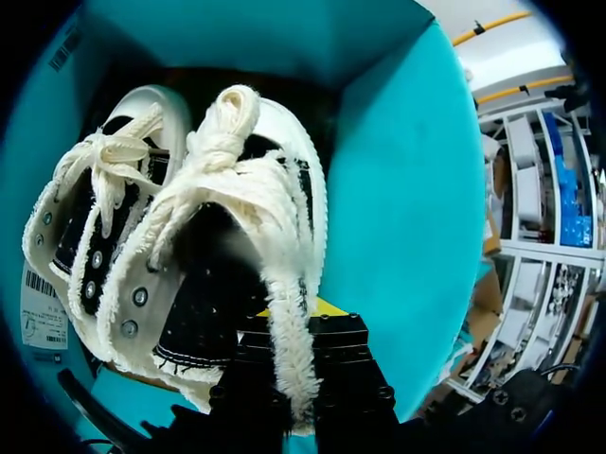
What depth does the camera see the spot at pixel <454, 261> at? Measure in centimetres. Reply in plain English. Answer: It's about 6 centimeters away.
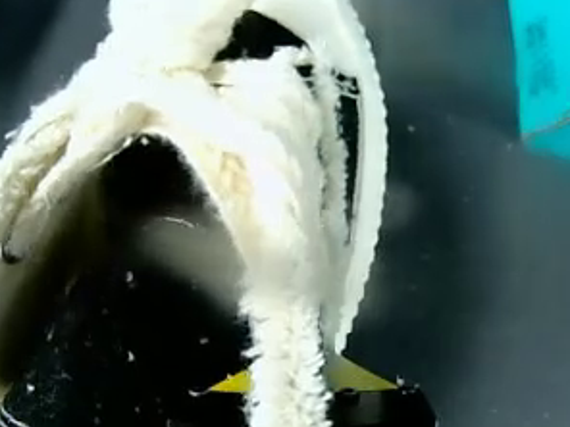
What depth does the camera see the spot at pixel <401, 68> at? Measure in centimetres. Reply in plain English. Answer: It's about 21 centimeters away.
